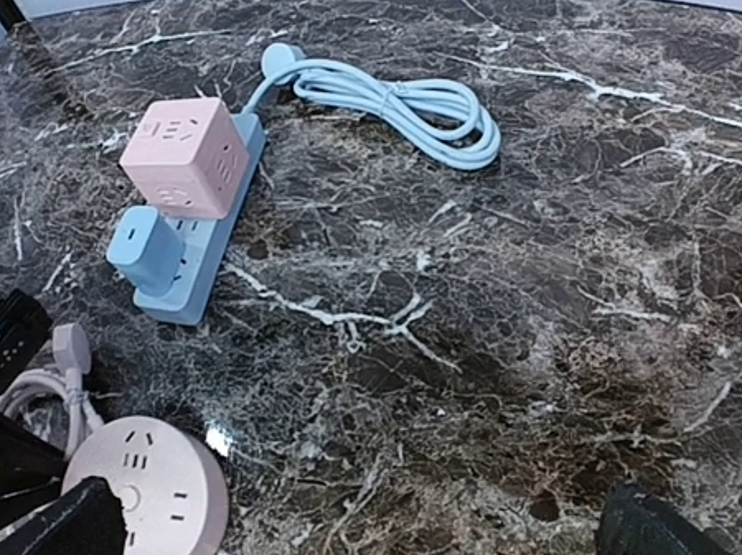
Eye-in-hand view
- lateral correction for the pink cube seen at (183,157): Left
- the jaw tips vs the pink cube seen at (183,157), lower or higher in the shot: Lower
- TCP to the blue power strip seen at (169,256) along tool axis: 0.247 metres
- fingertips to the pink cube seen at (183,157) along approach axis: 0.258 metres
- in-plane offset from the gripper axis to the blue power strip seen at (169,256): 0.125 metres to the left, then 0.077 metres down
